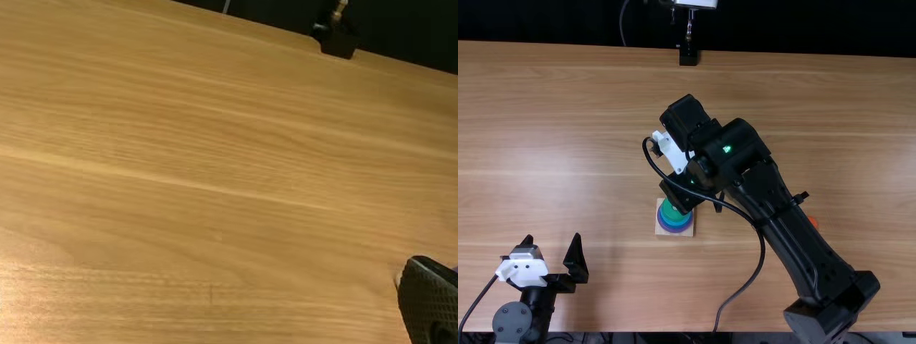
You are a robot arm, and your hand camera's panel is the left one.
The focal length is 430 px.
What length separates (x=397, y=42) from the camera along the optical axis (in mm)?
751

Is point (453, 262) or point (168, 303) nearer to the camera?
point (168, 303)

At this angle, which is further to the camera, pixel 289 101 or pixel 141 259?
pixel 289 101

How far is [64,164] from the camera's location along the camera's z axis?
29.3cm

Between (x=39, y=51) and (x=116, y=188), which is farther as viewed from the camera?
(x=39, y=51)

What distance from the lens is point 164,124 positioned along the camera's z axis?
362 millimetres

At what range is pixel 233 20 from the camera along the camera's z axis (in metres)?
0.58

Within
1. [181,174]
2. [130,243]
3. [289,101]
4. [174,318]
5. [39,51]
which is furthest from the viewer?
[289,101]

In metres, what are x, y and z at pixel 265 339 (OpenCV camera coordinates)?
(0.020, 0.094, 0.251)

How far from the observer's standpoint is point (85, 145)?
313 millimetres

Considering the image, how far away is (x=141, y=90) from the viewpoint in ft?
1.27

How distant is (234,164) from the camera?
0.35 m

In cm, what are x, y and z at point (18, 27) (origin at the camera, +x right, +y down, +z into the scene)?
(-20.9, -14.4, 39.7)

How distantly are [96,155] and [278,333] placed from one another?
0.568 feet

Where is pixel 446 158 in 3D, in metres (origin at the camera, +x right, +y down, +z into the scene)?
(0.234, -0.016, 0.480)

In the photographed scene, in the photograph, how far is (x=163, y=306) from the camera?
243mm

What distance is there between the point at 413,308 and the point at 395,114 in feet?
1.56

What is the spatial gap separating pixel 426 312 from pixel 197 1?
63.5 centimetres

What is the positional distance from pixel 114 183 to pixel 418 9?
641 mm

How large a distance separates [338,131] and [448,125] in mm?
185

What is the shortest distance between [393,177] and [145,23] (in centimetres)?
32.0

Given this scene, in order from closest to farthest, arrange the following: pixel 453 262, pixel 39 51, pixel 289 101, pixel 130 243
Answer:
pixel 130 243
pixel 453 262
pixel 39 51
pixel 289 101

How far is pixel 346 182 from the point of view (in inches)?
15.26
